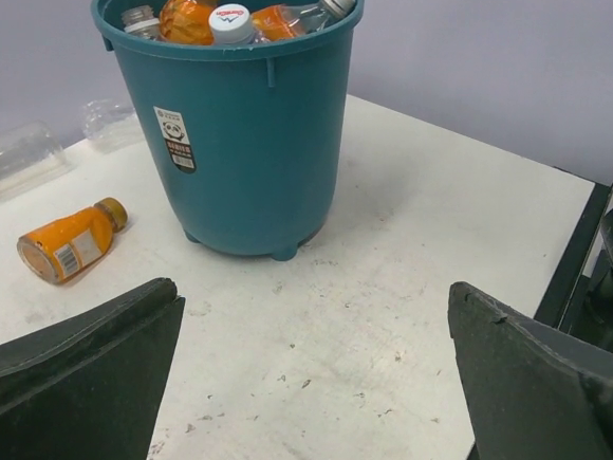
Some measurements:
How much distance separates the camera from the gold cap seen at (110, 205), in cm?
Looks like 56.4cm.
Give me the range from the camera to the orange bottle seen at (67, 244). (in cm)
It's roughly 50.1cm from the lens.
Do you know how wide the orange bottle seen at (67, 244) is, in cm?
That'd be about 6.1cm.
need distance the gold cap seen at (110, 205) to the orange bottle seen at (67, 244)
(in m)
It comes to 0.081m.
